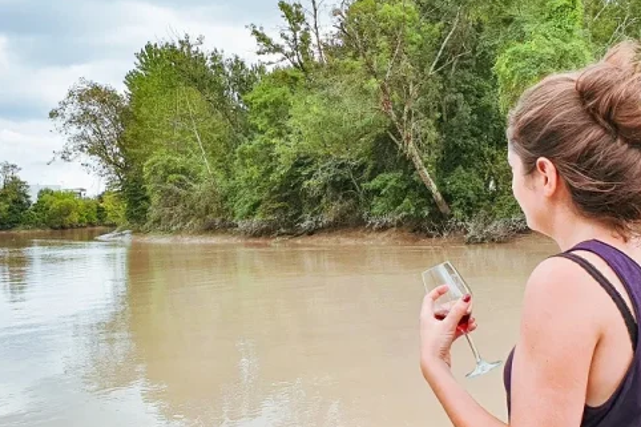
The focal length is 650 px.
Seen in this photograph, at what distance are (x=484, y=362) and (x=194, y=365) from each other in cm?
483

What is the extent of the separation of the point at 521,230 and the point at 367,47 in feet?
21.5

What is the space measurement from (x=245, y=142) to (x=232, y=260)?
1182 centimetres

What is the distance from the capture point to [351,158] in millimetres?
21525

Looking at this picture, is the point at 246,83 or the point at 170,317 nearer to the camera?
the point at 170,317

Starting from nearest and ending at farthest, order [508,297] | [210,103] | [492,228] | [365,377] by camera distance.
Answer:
[365,377] → [508,297] → [492,228] → [210,103]

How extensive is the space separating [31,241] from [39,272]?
18.8 metres

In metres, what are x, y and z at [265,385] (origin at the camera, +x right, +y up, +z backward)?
(-0.44, -1.36, -5.16)

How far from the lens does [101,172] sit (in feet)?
129

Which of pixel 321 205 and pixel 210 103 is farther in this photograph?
pixel 210 103

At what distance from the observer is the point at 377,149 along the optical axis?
20892 mm

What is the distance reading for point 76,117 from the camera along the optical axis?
3879cm

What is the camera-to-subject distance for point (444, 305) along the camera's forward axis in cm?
116

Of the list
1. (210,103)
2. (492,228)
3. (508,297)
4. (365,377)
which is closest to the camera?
(365,377)

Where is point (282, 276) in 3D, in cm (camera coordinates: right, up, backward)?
(-72, -120, -1249)

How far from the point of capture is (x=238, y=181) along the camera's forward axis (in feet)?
88.5

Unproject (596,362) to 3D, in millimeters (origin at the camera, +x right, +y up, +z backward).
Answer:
(353, -190, -817)

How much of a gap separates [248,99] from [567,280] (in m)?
25.0

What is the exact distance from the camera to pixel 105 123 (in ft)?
129

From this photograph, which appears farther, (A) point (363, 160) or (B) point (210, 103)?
(B) point (210, 103)

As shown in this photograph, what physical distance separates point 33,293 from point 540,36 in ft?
38.4

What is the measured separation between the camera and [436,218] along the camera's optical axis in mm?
19713

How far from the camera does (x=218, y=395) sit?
497 centimetres
